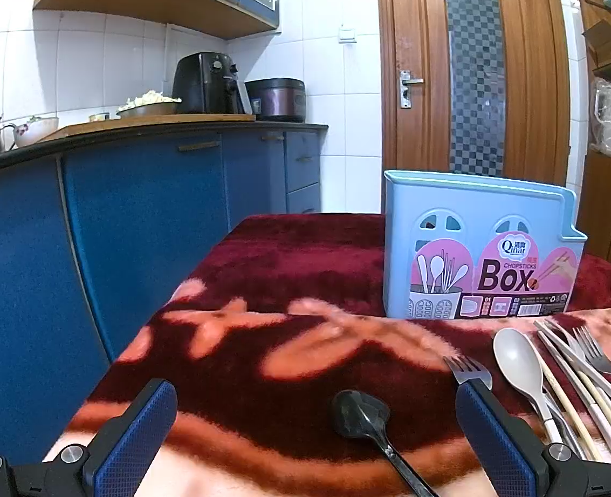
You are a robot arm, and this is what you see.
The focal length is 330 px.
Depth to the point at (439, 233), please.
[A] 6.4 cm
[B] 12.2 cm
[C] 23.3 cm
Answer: [C]
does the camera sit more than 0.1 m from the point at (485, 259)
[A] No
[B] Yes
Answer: [B]
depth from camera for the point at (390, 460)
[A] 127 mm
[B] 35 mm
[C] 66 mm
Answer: [A]
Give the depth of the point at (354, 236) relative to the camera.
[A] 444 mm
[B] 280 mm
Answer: [A]
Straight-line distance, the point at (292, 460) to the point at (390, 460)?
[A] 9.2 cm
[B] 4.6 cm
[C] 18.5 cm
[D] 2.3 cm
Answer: [B]
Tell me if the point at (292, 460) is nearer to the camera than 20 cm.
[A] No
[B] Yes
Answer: [B]
